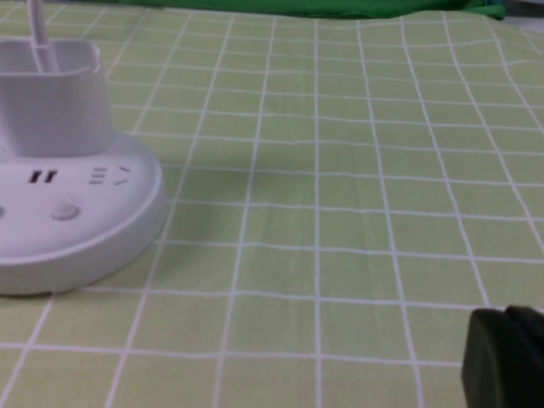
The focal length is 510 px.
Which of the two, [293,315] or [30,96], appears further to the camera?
[30,96]

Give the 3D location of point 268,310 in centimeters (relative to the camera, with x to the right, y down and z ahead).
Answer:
(-0.2, 5.9, 28.5)

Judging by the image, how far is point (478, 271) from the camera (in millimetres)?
309

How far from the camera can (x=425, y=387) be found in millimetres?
248

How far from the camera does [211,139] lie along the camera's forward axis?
416 millimetres

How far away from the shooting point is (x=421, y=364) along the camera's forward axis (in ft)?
0.846

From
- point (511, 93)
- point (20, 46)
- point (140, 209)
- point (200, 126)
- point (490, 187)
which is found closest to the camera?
point (140, 209)

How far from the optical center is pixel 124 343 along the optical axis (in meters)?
0.269

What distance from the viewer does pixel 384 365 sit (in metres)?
0.257

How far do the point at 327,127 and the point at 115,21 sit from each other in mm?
301

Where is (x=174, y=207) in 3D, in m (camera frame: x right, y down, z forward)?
(-0.065, 0.002, 0.351)

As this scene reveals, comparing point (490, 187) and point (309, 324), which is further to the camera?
point (490, 187)

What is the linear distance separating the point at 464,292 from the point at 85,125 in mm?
250

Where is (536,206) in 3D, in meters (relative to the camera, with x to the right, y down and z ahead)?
(0.191, 0.002, 0.358)

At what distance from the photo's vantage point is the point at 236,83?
1.607ft

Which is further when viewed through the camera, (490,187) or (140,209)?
(490,187)

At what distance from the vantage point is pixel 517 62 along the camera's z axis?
529 millimetres

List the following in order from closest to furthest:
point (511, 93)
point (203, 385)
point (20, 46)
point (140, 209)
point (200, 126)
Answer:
point (203, 385) < point (140, 209) < point (20, 46) < point (200, 126) < point (511, 93)

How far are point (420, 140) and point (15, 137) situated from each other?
11.56 inches

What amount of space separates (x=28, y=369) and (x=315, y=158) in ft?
0.775

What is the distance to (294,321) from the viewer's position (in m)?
0.279

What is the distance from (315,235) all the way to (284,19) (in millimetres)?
372

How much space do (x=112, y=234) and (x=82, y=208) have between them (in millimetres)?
25
